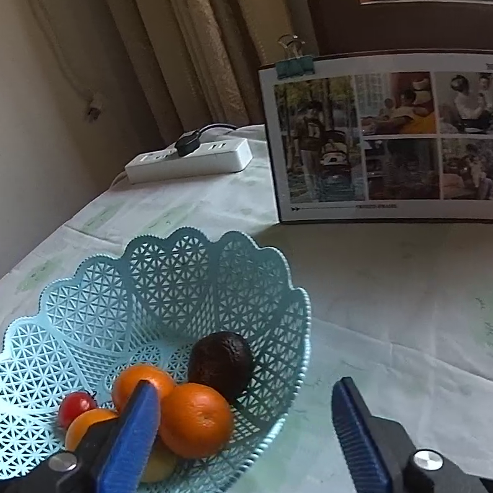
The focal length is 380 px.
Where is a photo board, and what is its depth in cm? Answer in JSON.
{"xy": [429, 141], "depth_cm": 26.2}
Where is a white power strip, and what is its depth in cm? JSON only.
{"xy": [190, 159], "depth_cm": 47.0}
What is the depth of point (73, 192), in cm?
76.4
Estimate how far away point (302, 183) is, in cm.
32.0
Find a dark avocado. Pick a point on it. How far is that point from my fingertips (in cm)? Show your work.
Where the fingertips would meet: pixel (248, 393), depth ≈ 12.9 cm
Dark avocado: pixel (221, 364), depth ≈ 20.6 cm
Ahead = object depth - fingertip depth = 20.6 - 12.9 = 7.7 cm
Right of the fingertips ≈ -1.4 cm
Down from the fingertips ≈ 0.5 cm
Distance = sqrt(ahead^2 + right^2 + down^2) = sqrt(7.7^2 + (-1.4)^2 + 0.5^2) = 7.8 cm
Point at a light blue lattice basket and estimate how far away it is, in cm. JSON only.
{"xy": [181, 283], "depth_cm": 27.8}
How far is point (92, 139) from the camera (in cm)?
75.8
